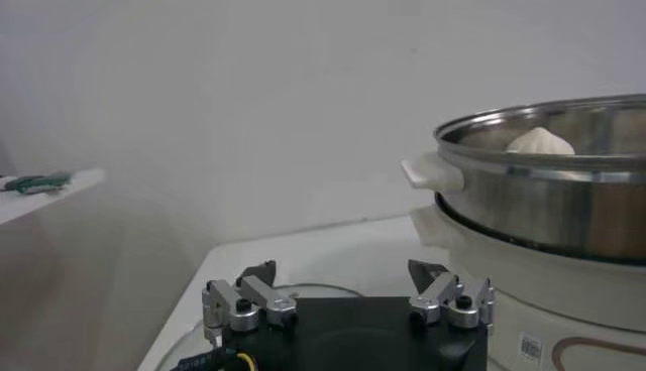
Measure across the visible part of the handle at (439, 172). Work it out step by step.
Actual span ≈ 5.5 cm
Edges: (404, 172), (461, 172)
Span in pixels = 461 − 404 = 57 px
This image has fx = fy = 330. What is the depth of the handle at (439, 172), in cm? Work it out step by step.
Distance = focal length × actual span / span in pixels = 330 × 5.5 / 57 = 31.8 cm
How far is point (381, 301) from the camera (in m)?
0.171
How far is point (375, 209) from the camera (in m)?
0.700
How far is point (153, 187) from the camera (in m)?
0.663
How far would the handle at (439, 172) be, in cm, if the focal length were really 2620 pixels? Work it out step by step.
Distance = focal length × actual span / span in pixels = 2620 × 5.5 / 57 = 252.8 cm
